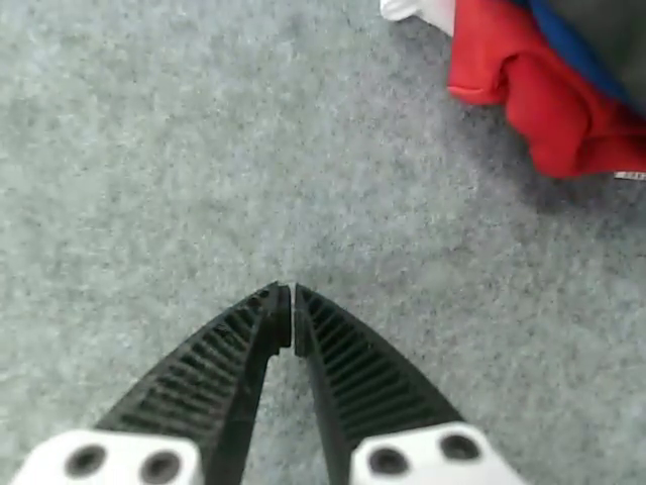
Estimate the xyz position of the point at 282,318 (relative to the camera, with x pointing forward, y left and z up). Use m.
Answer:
(0.119, 0.009, -0.021)

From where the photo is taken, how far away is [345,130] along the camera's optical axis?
140 mm

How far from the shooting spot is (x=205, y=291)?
13.3 cm

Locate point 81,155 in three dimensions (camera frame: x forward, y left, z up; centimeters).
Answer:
(13.2, 6.8, 2.4)

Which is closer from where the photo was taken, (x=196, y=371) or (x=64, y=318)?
(x=196, y=371)

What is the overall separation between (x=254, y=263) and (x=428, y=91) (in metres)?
0.076

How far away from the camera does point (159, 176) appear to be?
134 mm

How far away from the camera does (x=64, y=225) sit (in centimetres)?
13.1

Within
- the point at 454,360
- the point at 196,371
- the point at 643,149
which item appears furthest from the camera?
the point at 454,360

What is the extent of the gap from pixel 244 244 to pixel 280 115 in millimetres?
40

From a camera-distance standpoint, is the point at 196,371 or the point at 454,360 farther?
the point at 454,360

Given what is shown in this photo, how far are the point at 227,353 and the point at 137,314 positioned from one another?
4.4 centimetres

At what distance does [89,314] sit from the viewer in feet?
0.426

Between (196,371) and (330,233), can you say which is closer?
(196,371)

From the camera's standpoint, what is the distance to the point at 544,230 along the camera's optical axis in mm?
145

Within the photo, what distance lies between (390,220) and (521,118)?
45 mm

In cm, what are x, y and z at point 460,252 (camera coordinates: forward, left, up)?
(14.2, -4.4, -0.5)

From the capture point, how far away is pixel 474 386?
139mm

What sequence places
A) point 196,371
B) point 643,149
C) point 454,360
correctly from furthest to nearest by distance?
point 454,360, point 643,149, point 196,371

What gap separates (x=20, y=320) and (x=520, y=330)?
0.146m

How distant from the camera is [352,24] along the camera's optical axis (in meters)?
0.143

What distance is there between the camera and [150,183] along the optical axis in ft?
0.439
